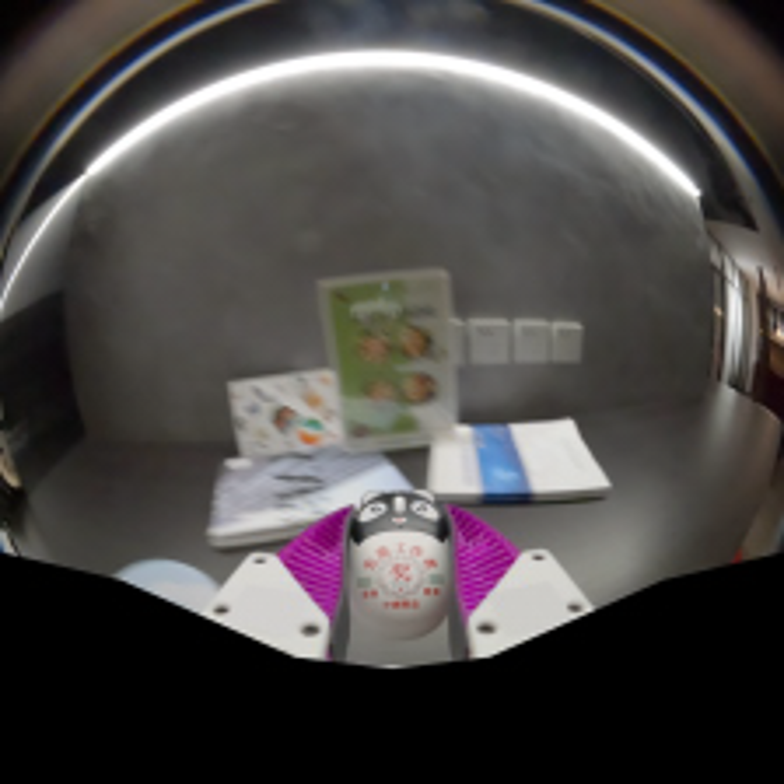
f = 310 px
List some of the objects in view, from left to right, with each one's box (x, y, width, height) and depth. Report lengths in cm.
white illustrated card: [228, 371, 115, 87], 57.6 cm
white book with blue band: [427, 420, 185, 84], 47.6 cm
white wall socket: [448, 318, 18, 50], 60.7 cm
white wall socket: [469, 318, 42, 46], 60.3 cm
white wall socket: [514, 318, 39, 46], 61.0 cm
white wall socket: [553, 322, 31, 42], 61.5 cm

